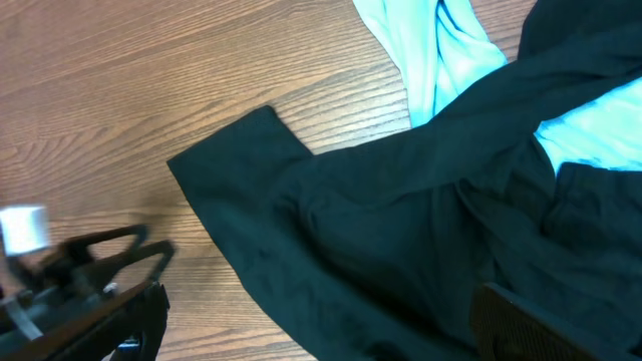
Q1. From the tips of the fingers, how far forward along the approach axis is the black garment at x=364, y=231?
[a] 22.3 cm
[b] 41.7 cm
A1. a

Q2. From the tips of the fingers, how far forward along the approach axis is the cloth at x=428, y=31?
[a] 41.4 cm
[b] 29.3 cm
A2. b

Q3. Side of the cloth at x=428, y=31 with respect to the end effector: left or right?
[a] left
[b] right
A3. b

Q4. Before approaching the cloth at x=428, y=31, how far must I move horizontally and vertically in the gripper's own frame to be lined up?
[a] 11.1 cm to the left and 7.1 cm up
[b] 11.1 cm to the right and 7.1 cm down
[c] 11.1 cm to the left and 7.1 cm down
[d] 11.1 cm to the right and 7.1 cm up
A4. d

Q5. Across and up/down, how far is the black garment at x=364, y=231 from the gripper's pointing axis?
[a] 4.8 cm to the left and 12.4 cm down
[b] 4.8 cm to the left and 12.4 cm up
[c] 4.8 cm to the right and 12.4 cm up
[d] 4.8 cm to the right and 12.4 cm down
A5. d

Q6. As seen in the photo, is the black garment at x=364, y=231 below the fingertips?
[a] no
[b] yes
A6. a

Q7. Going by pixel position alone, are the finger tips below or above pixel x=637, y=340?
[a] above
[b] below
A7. a

